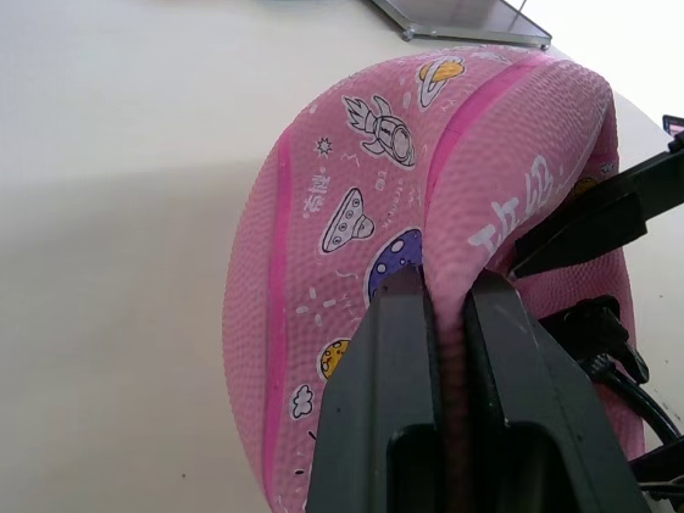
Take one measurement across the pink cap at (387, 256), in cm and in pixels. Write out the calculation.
Actual span ≈ 12.4 cm
Opposite edges: (259, 482), (507, 48)
Apparent span = √((507 - 259)² + (482 - 48)²) = 500 px
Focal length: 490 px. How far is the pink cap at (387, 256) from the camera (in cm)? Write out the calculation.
Depth = focal length · actual span / apparent span = 490 · 12.4 / 500 = 12.2 cm
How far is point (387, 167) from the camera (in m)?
0.122
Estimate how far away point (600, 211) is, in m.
0.164
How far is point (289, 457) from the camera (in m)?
0.114
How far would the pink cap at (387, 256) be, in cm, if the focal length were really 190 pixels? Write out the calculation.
Depth = focal length · actual span / apparent span = 190 · 12.4 / 500 = 4.7 cm
